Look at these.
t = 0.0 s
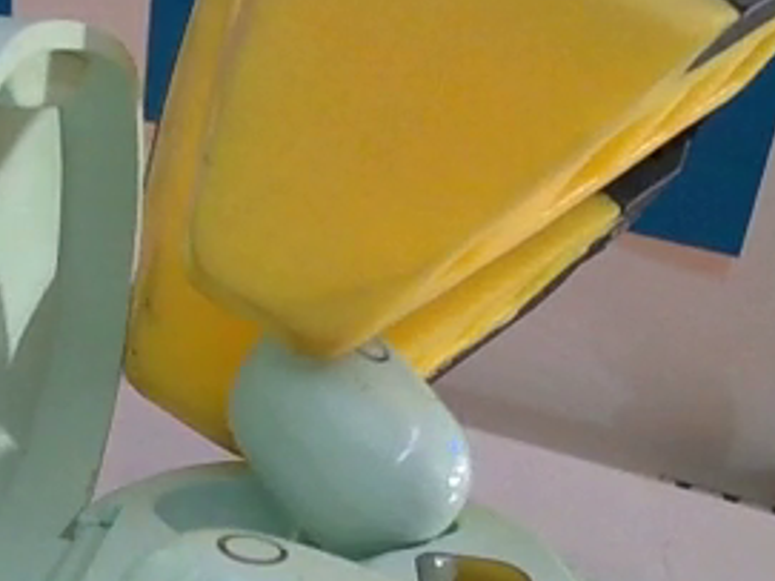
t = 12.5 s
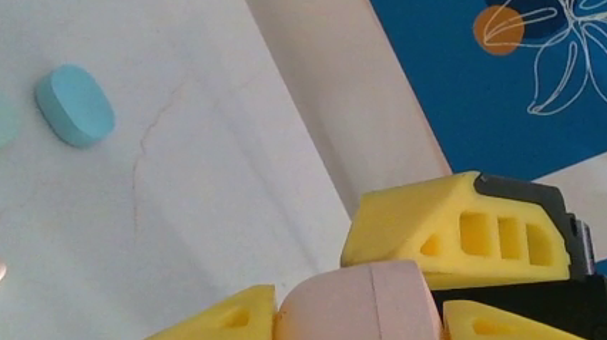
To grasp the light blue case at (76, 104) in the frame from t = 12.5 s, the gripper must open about 1.8 inches.
